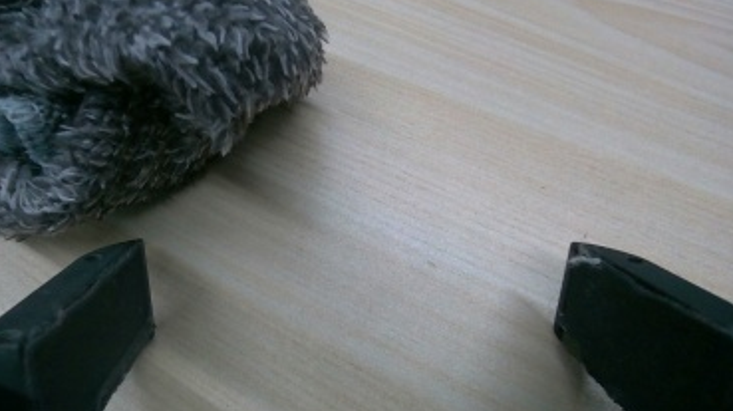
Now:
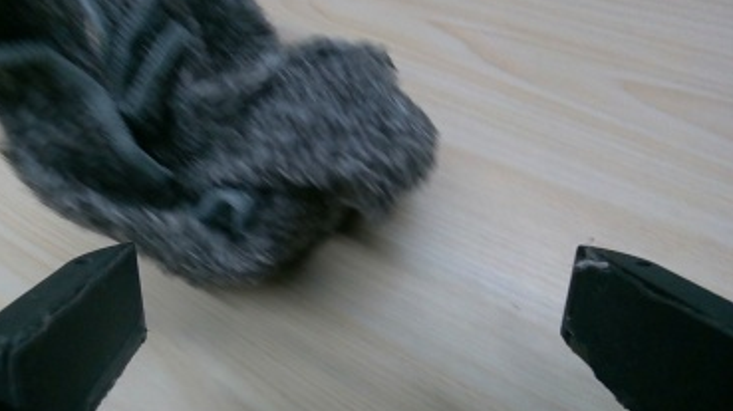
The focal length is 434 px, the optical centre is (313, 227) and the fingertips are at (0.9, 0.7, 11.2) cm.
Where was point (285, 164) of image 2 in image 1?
[66, 47]
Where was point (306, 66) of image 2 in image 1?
out of view
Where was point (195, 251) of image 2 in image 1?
out of view
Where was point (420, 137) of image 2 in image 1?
[275, 15]
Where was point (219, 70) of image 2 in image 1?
out of view
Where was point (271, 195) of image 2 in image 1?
[79, 106]
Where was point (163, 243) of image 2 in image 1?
out of view
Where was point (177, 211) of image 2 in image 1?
out of view
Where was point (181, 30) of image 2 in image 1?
out of view
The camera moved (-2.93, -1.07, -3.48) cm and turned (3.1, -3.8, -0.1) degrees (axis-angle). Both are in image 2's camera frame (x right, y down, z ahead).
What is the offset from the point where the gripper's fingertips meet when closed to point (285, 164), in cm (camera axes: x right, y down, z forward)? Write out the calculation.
Same point in image 1: (66, 47)
Lens distortion: small
Corrected for the turn = (66, 47) rotated by (-3.1, 3.8, 0.1) degrees = (108, 79)
Disparity in x = 108 - 285 = -177 px
Pixels from centre = 108 - 313 = -205 px
Depth = (focal length × move right - pixels from centre × move ahead) / disparity = (434 × (-2.93) - (-205) × (-3.48)) / (-177) = (-1271.62 - 713.4) / (-177) = -1985.02 / (-177) = 11.2 cm
Right of the camera = (x - centre x) × depth / focal length = (285 - 313) × 11.2 / 434 = -0.7 cm
Down from the camera = (y - centre y) × depth / focal length = (164 - 227) × 11.2 / 434 = -1.6 cm
Offset = (right, down, depth) - fingertips = (-0.7, -1.6, 11.2) - (0.9, 0.7, 11.2) = (-1.6, -2.3, 0.0) cm
Between the fingers? no
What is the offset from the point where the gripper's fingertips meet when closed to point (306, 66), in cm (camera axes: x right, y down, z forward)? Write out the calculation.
Same point in image 1: out of view, so can't triangulate
Estimated depth ≈ 12.4 cm
Right of the camera = (x - centre x) × depth / focal length = (306 - 313) × 12.4 / 434 = -0.2 cm
Down from the camera = (y - centre y) × depth / focal length = (66 - 227) × 12.4 / 434 = -4.6 cm
Offset = (right, down, depth) - fingertips = (-0.2, -4.6, 12.4) - (0.9, 0.7, 11.2) = (-1.1, -5.3, 1.2) cm
Between the fingers? no
